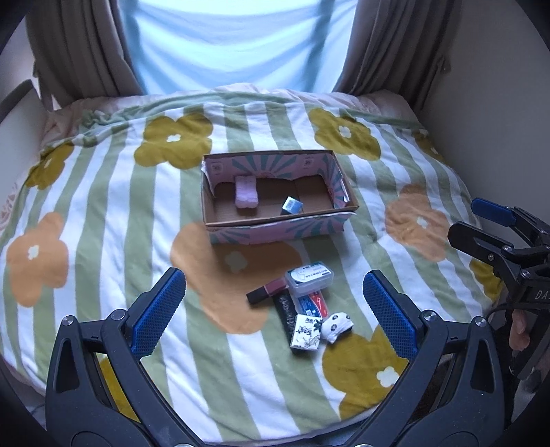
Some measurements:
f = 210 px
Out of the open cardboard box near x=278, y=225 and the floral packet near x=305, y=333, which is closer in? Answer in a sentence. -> The nearer one is the floral packet.
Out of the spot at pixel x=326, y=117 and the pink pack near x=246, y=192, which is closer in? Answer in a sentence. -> The nearer one is the pink pack near x=246, y=192.
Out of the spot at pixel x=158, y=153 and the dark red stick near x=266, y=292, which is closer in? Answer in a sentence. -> The nearer one is the dark red stick near x=266, y=292.
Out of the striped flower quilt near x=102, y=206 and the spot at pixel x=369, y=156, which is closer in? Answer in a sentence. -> The nearer one is the striped flower quilt near x=102, y=206.
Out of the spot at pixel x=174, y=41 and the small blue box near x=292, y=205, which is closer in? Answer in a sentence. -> The nearer one is the small blue box near x=292, y=205.
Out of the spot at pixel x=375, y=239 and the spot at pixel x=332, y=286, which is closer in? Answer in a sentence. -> The nearer one is the spot at pixel x=332, y=286.
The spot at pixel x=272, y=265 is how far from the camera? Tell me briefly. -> Looks like 43.9 centimetres.
